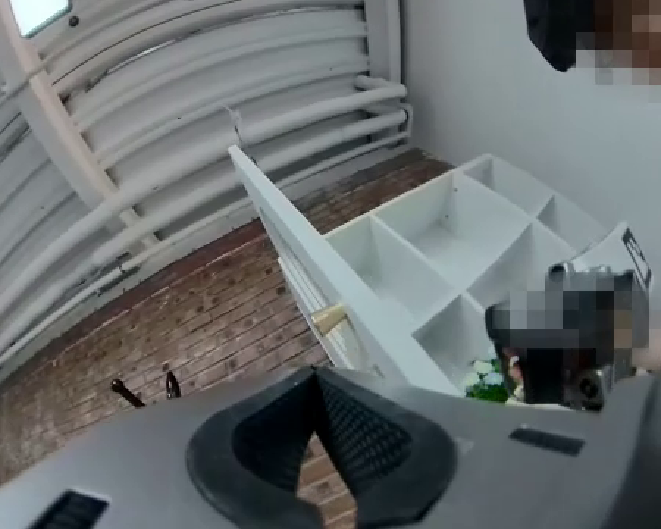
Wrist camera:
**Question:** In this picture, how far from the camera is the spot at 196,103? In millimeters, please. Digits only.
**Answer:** 890

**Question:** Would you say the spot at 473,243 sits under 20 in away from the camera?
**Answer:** No.

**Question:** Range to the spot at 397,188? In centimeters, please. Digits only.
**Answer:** 120.2

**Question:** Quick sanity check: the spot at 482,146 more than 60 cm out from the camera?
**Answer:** Yes.

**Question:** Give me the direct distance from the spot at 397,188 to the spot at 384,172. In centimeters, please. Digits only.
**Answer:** 19.9

